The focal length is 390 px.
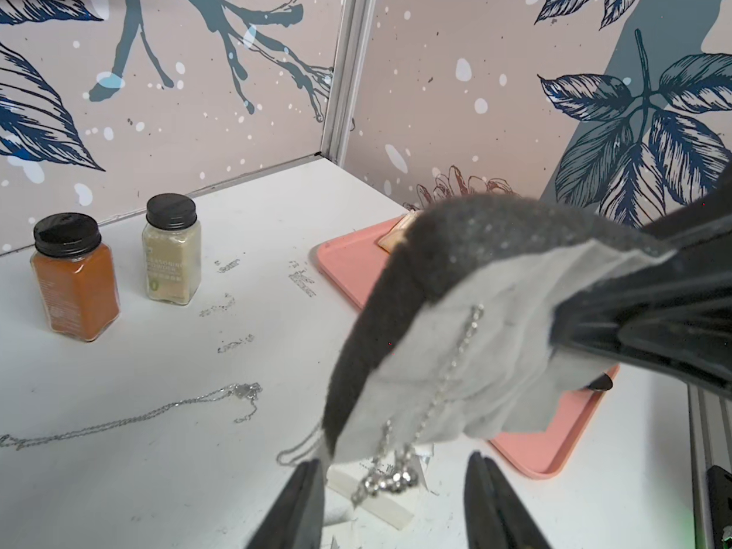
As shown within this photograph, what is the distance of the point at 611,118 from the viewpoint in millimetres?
531

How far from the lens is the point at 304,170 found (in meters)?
0.735

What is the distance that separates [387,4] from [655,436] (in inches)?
28.48

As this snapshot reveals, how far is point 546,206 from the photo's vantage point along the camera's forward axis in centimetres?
6.1

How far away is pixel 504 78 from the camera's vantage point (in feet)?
1.950

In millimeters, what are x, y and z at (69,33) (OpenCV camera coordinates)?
(-307, -236, 420)

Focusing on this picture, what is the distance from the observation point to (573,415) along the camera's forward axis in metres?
0.454

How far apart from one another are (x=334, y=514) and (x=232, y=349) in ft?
0.592

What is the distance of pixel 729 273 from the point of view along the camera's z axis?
0.068m

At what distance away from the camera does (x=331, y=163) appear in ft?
2.567

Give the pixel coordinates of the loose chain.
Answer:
[126, 422]

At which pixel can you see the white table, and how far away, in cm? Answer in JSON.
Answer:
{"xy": [17, 515], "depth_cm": 29.0}

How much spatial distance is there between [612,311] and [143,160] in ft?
1.999

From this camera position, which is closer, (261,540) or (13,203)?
(261,540)

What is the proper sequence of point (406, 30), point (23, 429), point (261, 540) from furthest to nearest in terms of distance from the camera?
point (406, 30) → point (23, 429) → point (261, 540)

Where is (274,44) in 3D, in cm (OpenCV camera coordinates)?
(-14.4, -34.2, 61.8)

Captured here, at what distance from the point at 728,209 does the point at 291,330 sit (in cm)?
41.9

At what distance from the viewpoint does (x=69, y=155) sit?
47.9 centimetres

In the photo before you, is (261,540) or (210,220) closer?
(261,540)

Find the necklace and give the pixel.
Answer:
(447, 376)
